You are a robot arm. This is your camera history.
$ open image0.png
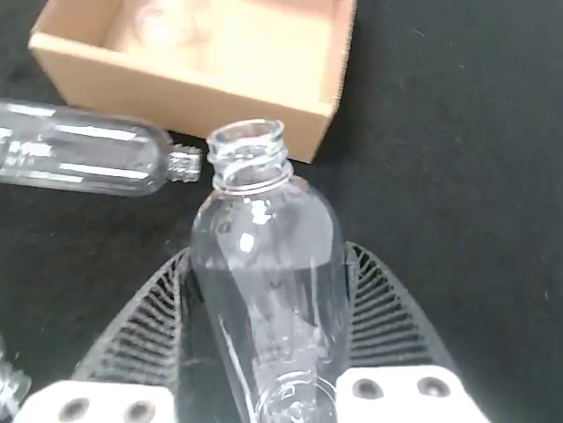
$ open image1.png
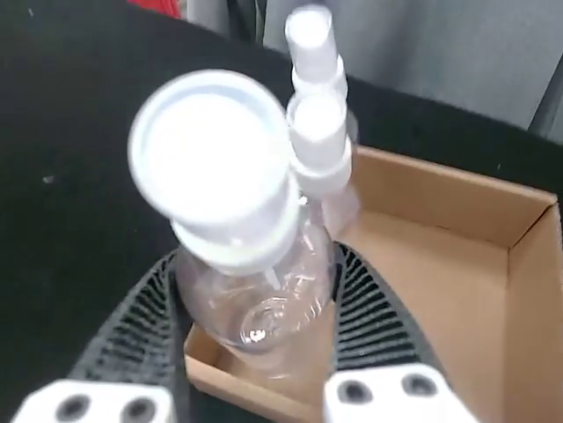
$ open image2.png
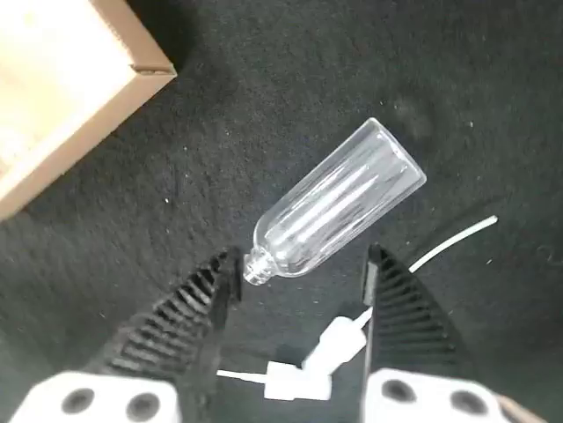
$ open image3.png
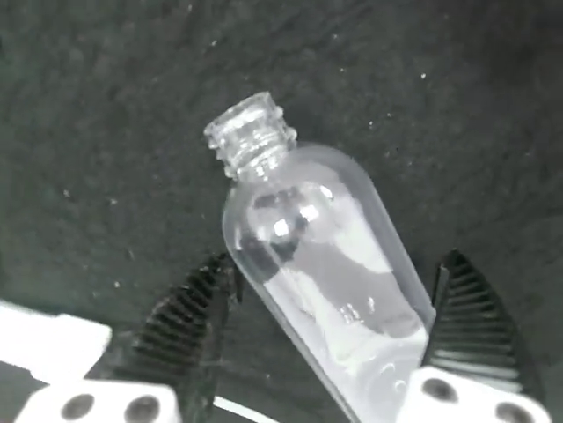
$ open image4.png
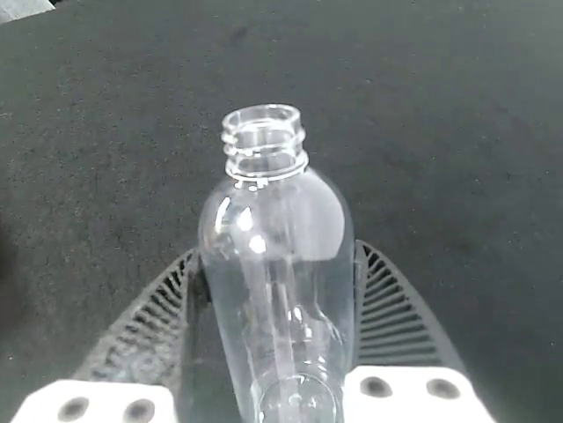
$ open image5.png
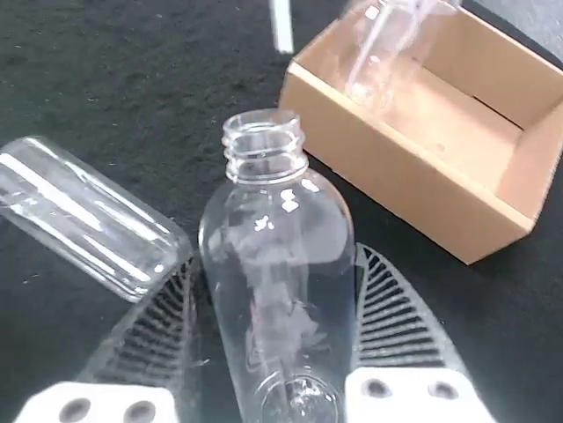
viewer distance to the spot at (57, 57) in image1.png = 40.6 centimetres
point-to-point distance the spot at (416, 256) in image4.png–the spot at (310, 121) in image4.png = 12.1 centimetres
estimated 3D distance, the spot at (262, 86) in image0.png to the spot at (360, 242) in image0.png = 12.2 centimetres
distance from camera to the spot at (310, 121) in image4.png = 29.3 centimetres
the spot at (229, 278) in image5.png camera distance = 11.2 centimetres
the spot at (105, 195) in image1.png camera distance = 29.6 centimetres
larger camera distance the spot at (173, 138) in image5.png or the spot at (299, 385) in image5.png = the spot at (173, 138) in image5.png
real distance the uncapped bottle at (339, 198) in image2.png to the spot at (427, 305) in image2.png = 12.5 centimetres
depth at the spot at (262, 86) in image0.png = 27.0 centimetres
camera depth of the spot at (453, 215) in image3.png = 12.9 centimetres
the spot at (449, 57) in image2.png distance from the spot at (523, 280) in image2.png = 13.4 centimetres
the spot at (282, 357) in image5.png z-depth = 11.9 centimetres
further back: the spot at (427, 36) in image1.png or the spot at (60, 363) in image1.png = the spot at (427, 36) in image1.png
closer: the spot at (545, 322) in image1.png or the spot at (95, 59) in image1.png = the spot at (545, 322) in image1.png
